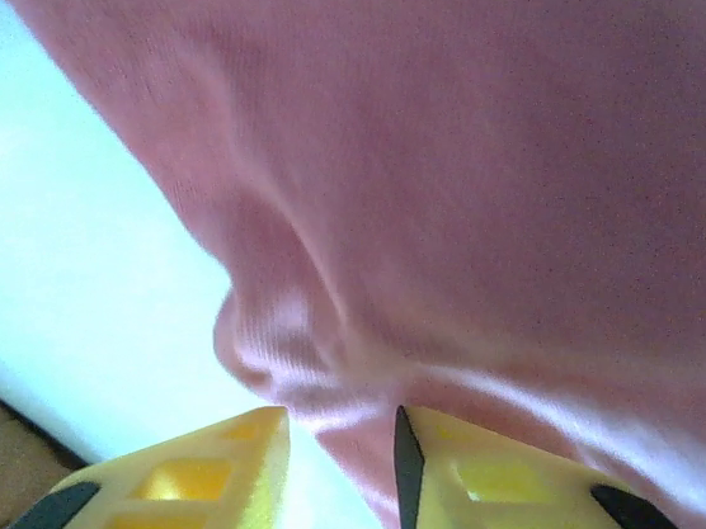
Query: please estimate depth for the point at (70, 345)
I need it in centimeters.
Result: 16.5 centimeters
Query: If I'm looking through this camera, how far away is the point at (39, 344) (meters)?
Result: 0.178 meters
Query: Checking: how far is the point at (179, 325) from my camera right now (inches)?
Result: 4.8 inches
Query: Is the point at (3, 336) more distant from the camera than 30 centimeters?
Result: no
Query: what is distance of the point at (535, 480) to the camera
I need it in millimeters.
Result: 68 millimeters
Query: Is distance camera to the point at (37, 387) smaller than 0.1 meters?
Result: no
